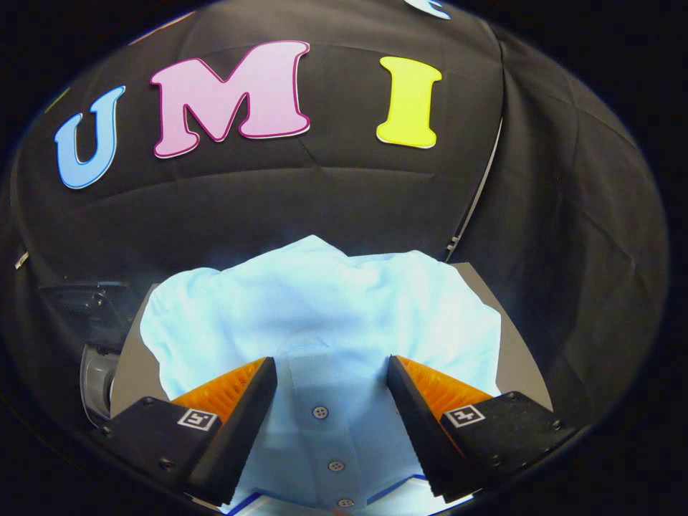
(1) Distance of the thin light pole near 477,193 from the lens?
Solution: Roughly 61.9 cm.
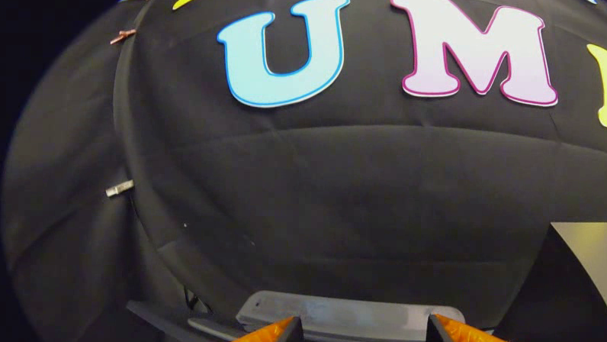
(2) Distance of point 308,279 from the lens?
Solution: Roughly 67.2 cm.
